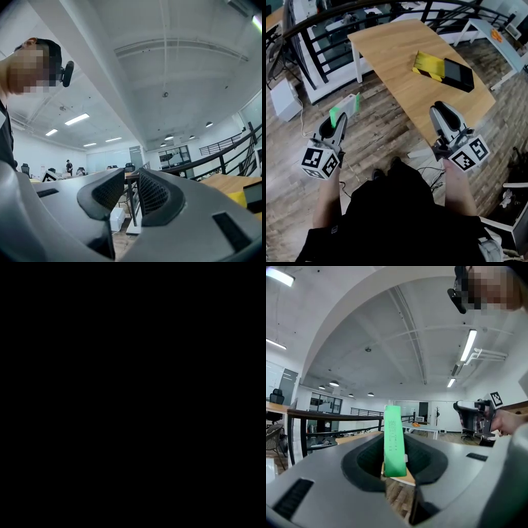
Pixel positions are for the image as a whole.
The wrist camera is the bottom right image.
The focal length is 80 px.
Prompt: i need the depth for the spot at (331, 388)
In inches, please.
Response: 211.9 inches.

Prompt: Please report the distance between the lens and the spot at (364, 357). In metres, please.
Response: 3.366 metres.

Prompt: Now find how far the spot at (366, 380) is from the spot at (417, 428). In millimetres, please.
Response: 5334 millimetres.

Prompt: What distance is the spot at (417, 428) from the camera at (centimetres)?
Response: 226.4 centimetres.

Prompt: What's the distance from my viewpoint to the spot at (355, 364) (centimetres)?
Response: 384.9 centimetres.

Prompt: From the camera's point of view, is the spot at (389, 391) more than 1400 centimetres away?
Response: No.

